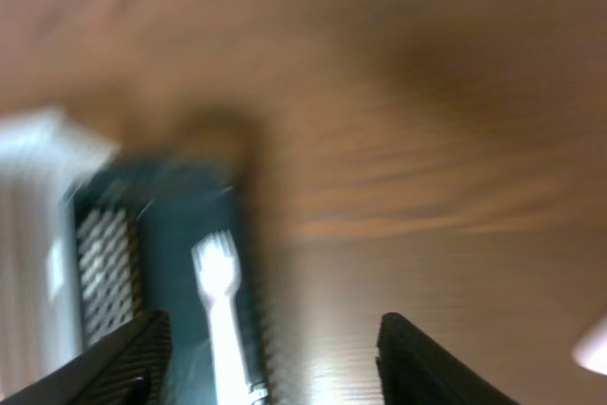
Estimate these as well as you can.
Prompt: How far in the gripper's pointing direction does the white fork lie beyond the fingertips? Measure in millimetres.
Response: About 205 millimeters.

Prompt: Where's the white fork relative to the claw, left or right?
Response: Left.

